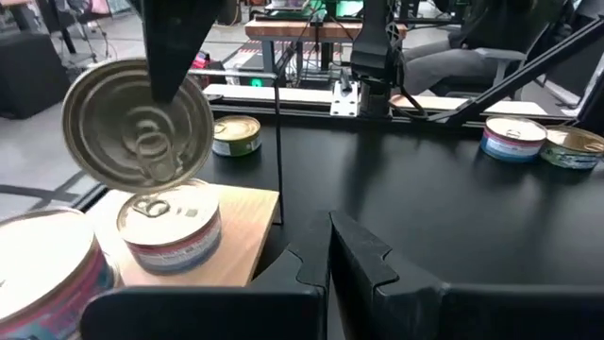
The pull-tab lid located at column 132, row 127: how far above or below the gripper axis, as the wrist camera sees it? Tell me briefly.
About 1.2 cm up.
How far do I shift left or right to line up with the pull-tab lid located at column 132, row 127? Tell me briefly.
About 13.1 cm left, I think.
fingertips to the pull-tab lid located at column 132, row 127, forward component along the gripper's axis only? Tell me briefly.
About 11.5 cm, forward only.
